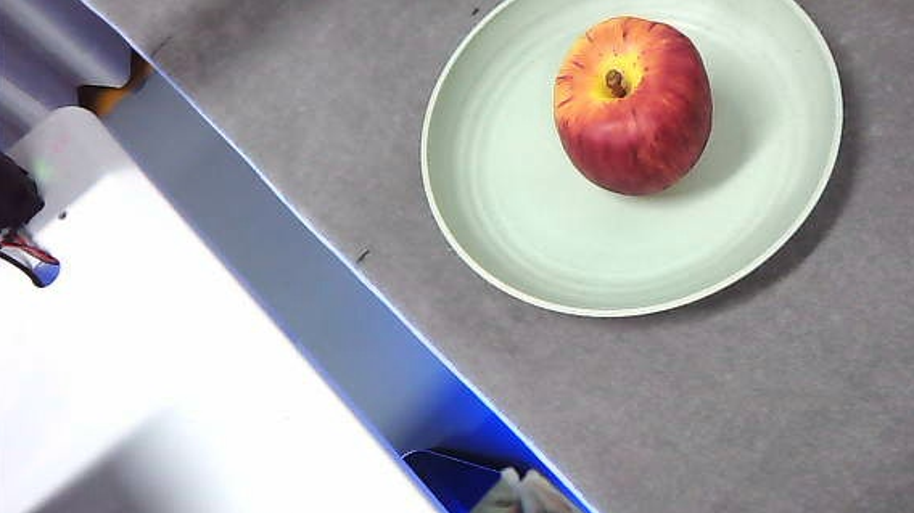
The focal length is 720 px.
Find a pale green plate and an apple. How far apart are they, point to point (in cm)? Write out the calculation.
Pale green plate: pixel (567, 245), depth ≈ 36.3 cm
Apple: pixel (631, 84), depth ≈ 31.0 cm
Offset across the image ≈ 6.5 cm
Depth offset = 36.3 − 31.0 = 5.3 cm
Total distance = √(offset across the image² + depth offset²) = √(6.5² + 5.3²) = 8.4 cm
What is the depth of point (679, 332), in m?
0.339
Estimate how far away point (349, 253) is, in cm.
39.1
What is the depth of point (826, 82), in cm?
33.6
